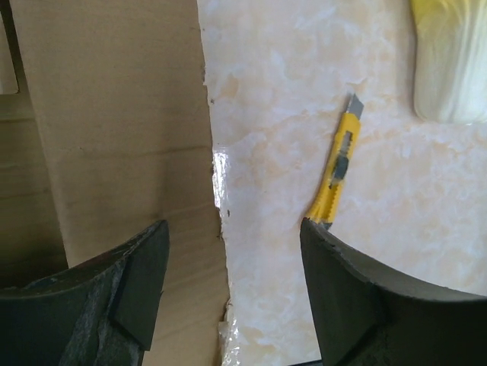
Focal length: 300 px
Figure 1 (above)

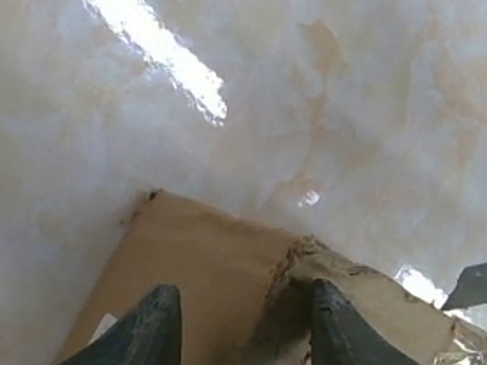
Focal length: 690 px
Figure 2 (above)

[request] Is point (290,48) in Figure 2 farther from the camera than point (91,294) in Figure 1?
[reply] Yes.
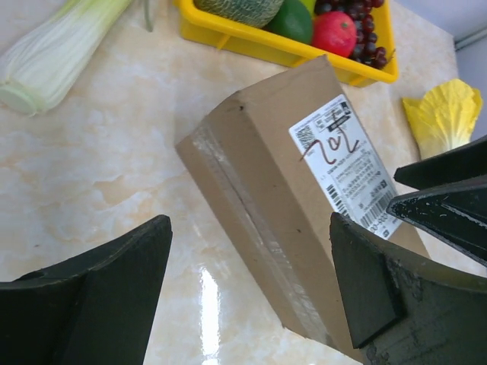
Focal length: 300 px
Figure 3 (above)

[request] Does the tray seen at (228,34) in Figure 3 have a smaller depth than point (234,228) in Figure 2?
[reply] No.
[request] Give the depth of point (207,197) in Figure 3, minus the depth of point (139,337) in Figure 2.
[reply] 24.0 cm.
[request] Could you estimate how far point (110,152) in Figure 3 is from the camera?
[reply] Approx. 31.5 cm.
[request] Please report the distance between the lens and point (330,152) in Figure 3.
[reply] Approx. 24.4 cm.
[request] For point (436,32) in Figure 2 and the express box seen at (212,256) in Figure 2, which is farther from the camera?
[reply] Point (436,32) in Figure 2.
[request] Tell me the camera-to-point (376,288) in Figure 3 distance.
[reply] Approx. 9.2 cm.
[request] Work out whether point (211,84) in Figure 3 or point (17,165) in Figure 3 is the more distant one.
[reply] Point (211,84) in Figure 3.
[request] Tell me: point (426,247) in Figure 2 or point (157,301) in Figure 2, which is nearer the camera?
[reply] Point (157,301) in Figure 2.
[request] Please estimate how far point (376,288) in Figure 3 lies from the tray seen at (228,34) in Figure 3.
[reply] Approx. 33.8 cm.
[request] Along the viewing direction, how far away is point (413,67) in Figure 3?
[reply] Approx. 64.8 cm.
